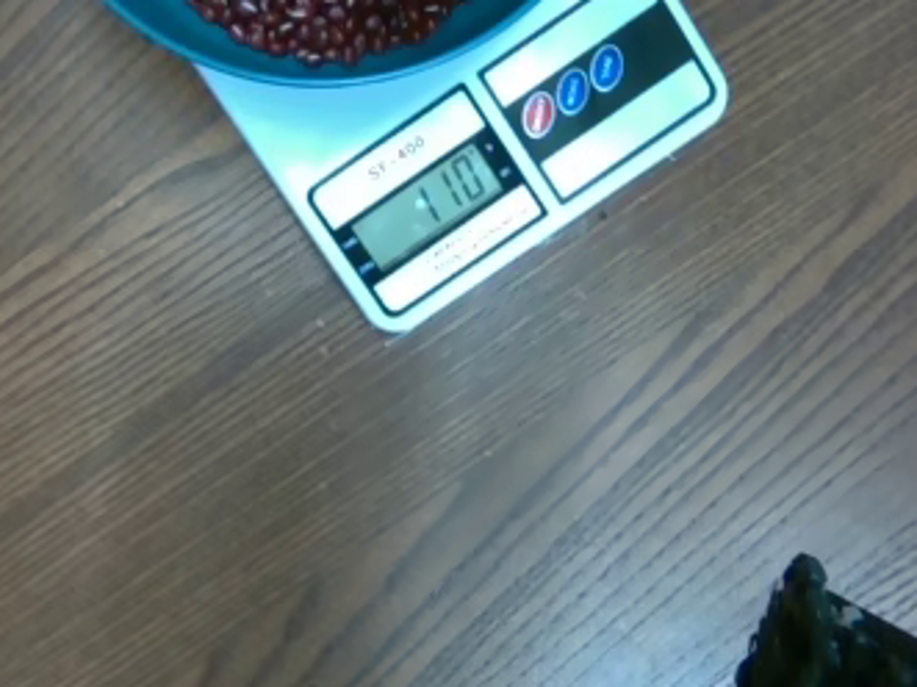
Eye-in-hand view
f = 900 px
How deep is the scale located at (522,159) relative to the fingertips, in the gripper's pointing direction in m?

The along-axis distance from the fingertips to the scale located at (522,159) works out to 0.241 m.

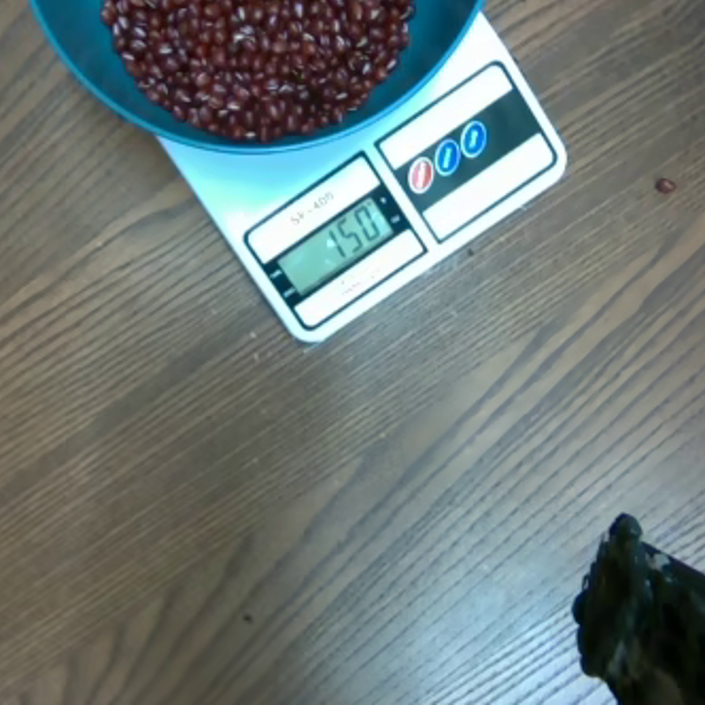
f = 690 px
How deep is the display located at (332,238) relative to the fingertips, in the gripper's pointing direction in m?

The along-axis distance from the fingertips to the display located at (332,238) works out to 0.236 m.

